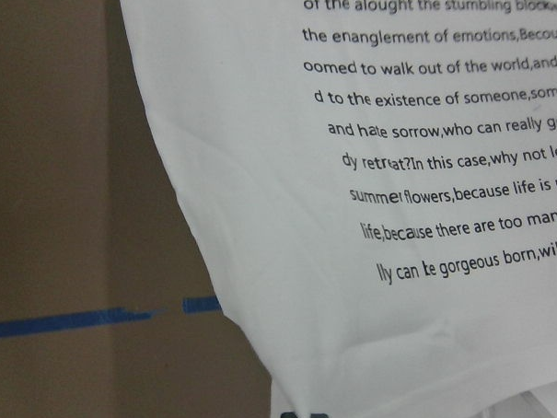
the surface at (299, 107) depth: 0.238 meters.
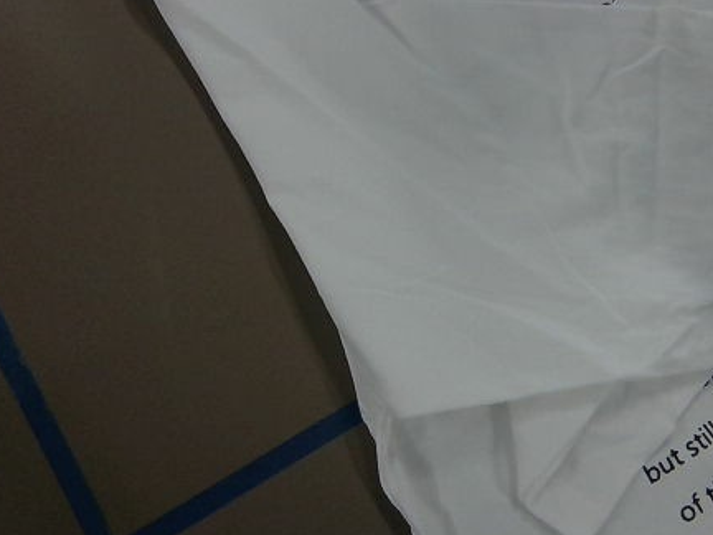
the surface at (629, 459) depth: 0.334 meters.
